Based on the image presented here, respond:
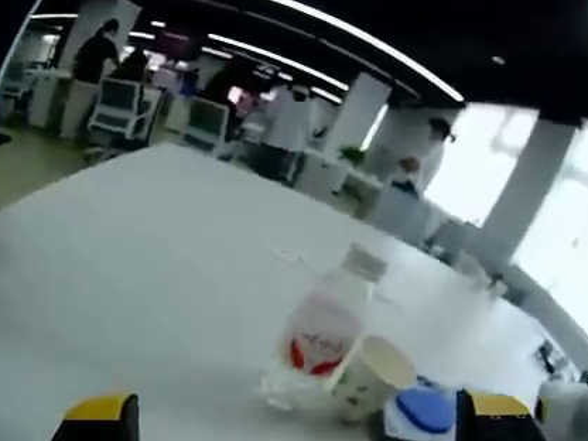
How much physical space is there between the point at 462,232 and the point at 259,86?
257.1 centimetres

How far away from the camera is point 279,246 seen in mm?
606

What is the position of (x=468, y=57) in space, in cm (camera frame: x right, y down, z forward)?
(224.6, -225.1, 303.3)

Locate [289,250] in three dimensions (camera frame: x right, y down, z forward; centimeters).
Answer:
(-1.0, 6.1, 60.5)

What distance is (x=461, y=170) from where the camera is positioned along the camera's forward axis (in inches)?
142.93

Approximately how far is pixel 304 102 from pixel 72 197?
2488mm

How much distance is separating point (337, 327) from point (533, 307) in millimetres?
2691

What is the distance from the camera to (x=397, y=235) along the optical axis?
7.098ft

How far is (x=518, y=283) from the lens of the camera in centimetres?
215.6

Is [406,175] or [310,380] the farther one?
[406,175]

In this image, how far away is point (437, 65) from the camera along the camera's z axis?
3.770 m

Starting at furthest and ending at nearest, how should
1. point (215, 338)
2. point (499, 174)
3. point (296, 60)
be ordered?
point (296, 60)
point (499, 174)
point (215, 338)

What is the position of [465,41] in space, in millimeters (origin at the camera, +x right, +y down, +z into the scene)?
(2058, -2293, 2756)

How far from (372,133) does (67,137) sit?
521.4cm

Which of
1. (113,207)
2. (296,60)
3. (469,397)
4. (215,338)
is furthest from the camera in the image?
(296,60)

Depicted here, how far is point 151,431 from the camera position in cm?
17.2

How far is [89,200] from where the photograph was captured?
17.41 inches

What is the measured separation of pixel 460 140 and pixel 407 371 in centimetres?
452.1

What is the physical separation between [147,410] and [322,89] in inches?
236.46

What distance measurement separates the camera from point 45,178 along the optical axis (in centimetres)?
177.7

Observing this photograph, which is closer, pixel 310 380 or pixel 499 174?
pixel 310 380

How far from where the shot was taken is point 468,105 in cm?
392.6

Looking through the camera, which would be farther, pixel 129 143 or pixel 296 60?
pixel 296 60
